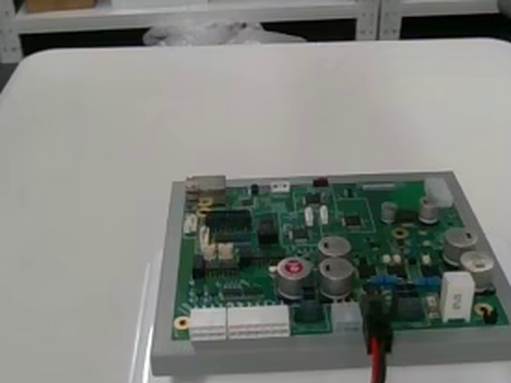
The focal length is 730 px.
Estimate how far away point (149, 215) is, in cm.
72.1
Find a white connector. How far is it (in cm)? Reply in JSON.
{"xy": [276, 317], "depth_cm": 37.2}
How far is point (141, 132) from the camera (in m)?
0.870
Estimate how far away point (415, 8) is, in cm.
269.8
